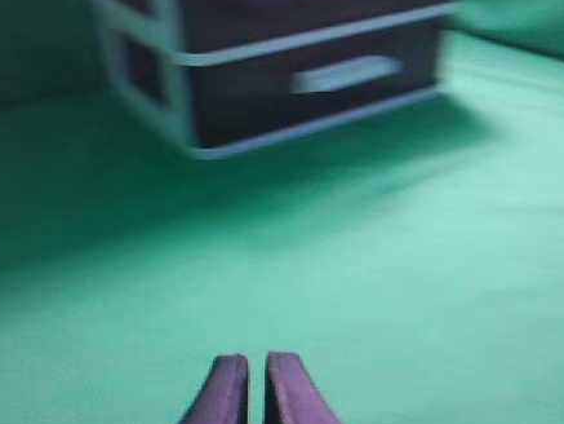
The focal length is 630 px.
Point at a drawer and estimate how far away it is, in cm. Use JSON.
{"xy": [252, 97], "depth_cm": 61.7}
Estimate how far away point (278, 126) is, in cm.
64.8
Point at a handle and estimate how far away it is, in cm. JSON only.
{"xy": [364, 69], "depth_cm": 66.5}
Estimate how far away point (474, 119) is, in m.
0.686
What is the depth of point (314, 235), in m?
0.507
